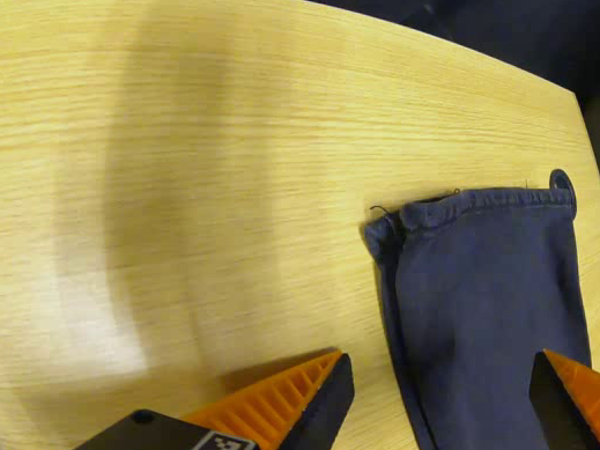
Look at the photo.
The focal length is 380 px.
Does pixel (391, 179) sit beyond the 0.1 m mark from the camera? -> yes
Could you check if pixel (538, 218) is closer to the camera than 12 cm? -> no
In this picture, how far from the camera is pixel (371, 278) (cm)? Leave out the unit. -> 17
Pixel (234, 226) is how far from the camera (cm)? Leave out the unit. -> 15
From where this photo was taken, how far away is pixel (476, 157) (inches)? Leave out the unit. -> 9
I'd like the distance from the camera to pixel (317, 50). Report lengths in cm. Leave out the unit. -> 18
